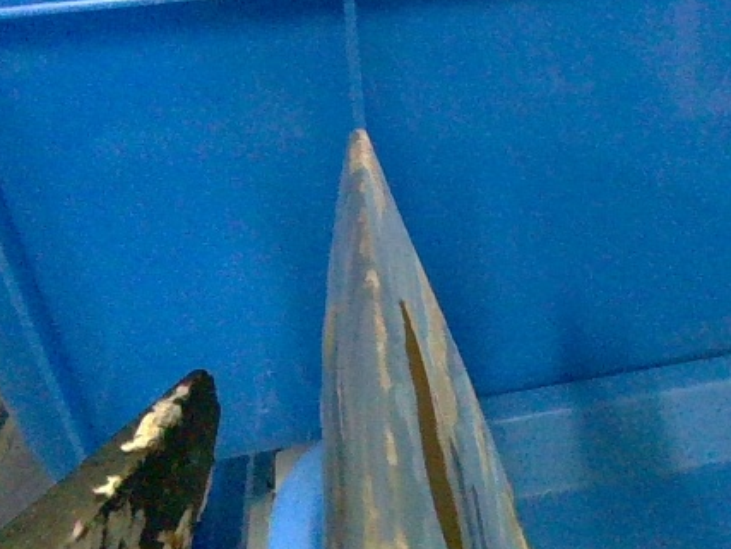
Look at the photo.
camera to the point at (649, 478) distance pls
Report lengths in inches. ~9.7 in.
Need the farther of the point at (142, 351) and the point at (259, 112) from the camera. The point at (142, 351).
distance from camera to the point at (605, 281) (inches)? ~8.9 in.
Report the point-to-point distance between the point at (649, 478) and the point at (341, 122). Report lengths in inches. ~6.7 in.
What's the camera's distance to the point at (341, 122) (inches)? ~7.3 in.
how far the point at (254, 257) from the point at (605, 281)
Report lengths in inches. ~4.5 in.
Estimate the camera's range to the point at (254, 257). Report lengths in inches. ~8.1 in.
